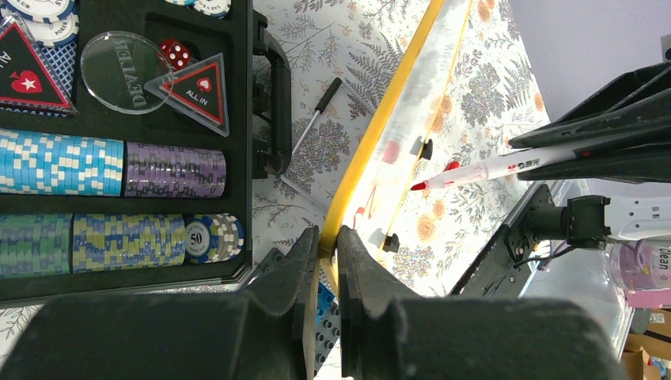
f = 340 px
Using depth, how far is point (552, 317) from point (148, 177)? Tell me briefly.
Straight line: 257 millimetres.
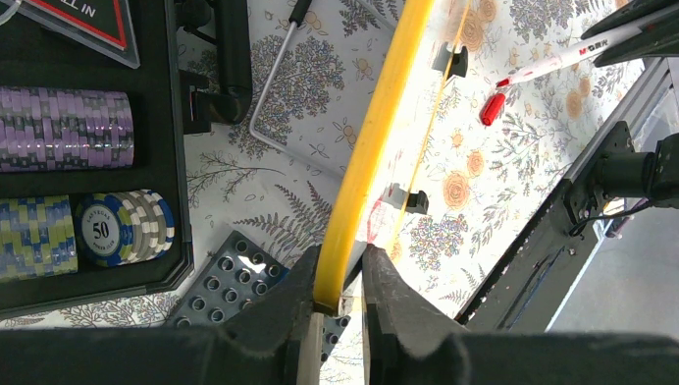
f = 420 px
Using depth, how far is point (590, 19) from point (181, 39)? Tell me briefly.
Straight line: 567 millimetres.
